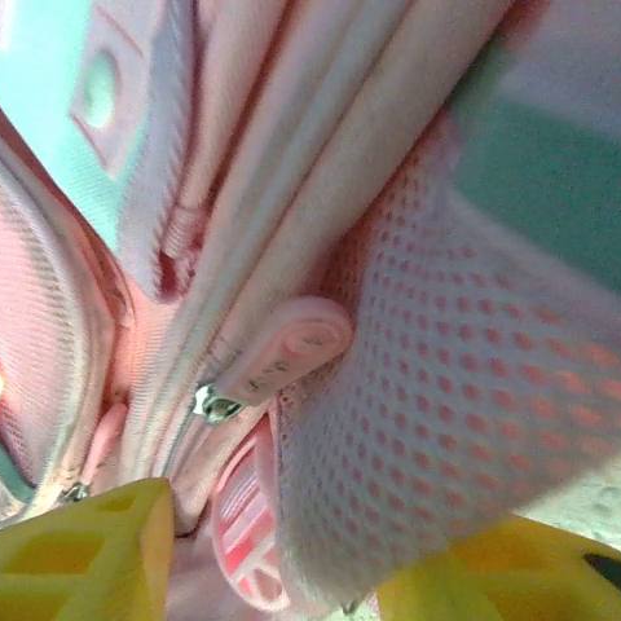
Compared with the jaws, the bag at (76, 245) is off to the left.
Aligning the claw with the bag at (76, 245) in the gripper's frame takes 4.9 centimeters left and 3.2 centimeters up.
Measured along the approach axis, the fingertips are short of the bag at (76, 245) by 5.4 centimeters.
